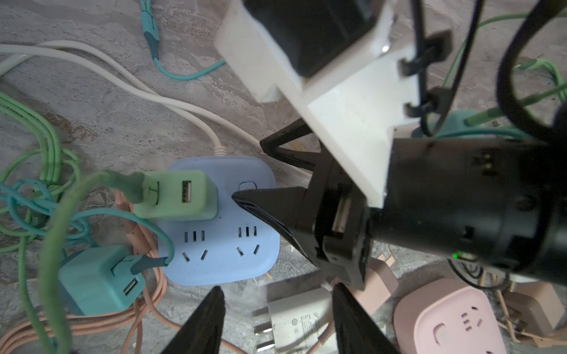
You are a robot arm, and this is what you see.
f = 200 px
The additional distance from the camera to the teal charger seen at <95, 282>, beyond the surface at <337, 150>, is 5.6 centimeters.
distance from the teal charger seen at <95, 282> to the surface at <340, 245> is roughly 16.1 centimeters
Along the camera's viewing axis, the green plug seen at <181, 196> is 11.5 centimeters out.
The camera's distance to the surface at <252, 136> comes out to 20.0 centimeters.
